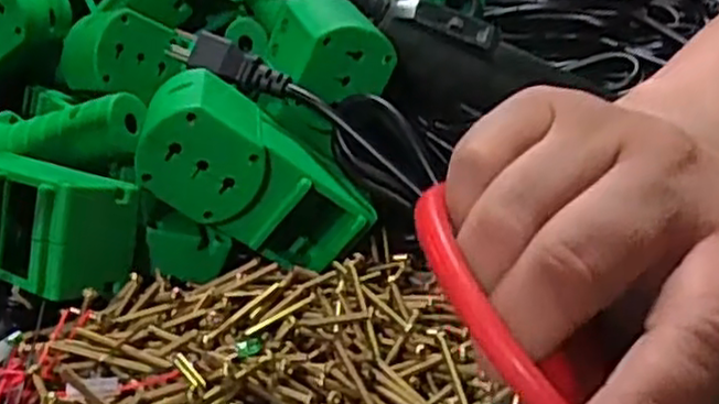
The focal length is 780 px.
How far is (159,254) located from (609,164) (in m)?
0.223

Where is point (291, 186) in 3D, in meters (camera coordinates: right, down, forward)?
(-0.032, -0.007, 0.365)

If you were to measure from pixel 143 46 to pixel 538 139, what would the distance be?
31.1cm

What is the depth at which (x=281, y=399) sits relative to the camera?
0.913ft

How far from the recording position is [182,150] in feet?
1.123

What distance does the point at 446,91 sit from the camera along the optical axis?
0.469m

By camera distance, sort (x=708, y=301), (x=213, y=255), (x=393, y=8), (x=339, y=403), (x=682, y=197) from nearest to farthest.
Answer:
(x=708, y=301), (x=682, y=197), (x=339, y=403), (x=213, y=255), (x=393, y=8)

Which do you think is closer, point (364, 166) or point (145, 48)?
point (364, 166)

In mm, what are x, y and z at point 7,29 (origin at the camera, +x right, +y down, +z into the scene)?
(-218, -108, 467)

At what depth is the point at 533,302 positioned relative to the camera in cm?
18.4

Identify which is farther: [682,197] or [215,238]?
[215,238]

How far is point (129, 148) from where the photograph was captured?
38.5cm

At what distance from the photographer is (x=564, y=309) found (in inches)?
7.17

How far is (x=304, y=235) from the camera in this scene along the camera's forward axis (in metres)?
0.414

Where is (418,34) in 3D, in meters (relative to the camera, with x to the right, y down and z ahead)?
(0.031, -0.092, 0.440)

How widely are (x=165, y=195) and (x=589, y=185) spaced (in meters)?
0.215

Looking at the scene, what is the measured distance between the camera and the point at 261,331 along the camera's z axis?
29.7 centimetres

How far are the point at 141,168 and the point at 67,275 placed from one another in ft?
0.196

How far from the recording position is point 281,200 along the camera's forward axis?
14.50 inches

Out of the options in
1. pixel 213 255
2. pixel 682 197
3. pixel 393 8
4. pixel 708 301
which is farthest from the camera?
pixel 393 8

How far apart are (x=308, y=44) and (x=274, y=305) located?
0.466ft

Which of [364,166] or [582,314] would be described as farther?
[364,166]

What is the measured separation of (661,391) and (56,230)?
0.236 metres
